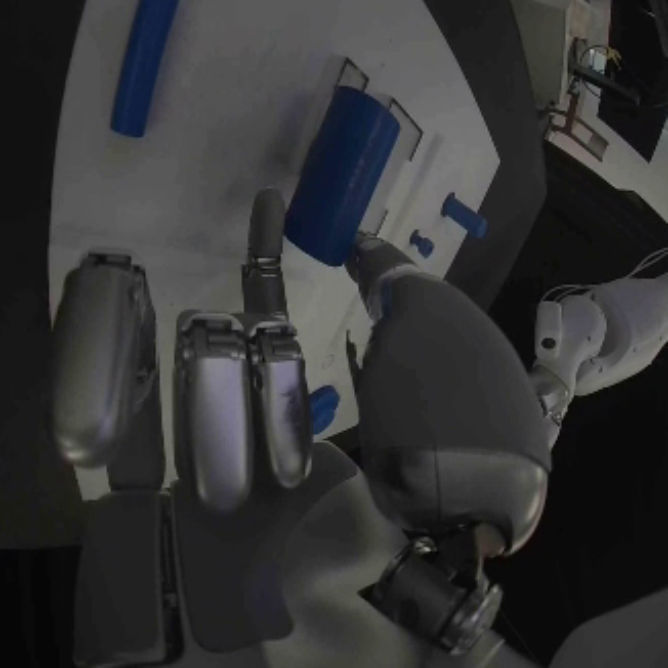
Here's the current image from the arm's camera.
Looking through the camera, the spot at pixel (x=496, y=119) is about 24 centimeters away.
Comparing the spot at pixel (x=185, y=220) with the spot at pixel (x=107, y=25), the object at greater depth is the spot at pixel (x=185, y=220).
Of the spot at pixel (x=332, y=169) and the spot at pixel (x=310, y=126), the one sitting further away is the spot at pixel (x=310, y=126).
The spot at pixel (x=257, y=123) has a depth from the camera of 11 centimeters.
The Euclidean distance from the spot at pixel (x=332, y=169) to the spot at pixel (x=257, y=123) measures 4 centimeters.
